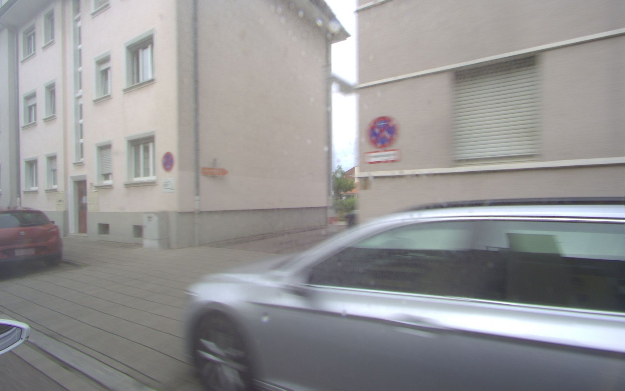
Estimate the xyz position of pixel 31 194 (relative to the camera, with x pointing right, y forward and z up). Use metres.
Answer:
(-13.80, 15.65, 0.32)

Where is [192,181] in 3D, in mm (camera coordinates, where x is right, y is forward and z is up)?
(-3702, 9854, 607)

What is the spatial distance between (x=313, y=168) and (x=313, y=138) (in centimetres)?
146

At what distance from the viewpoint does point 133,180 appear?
11128 mm

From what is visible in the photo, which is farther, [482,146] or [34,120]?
[34,120]

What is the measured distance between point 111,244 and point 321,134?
10365 mm

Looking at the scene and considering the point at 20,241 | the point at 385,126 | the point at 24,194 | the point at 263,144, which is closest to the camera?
the point at 385,126

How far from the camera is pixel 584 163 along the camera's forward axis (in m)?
4.33

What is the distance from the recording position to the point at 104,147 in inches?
478

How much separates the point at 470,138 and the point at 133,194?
10.3m

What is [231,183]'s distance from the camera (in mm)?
11216

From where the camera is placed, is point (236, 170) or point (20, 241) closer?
point (20, 241)

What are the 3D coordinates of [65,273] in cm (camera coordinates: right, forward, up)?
(-518, 669, -144)

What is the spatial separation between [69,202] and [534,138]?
53.7ft

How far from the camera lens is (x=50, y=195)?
14319 millimetres

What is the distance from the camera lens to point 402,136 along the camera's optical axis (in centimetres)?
564

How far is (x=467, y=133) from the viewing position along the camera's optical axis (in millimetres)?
5244

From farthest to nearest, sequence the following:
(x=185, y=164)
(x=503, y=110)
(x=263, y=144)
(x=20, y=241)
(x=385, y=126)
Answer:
1. (x=263, y=144)
2. (x=185, y=164)
3. (x=20, y=241)
4. (x=385, y=126)
5. (x=503, y=110)

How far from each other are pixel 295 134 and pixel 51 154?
1101cm

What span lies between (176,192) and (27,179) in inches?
476

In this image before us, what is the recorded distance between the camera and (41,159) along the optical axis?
14959mm

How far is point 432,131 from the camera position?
5.37m

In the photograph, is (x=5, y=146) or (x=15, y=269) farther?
(x=5, y=146)
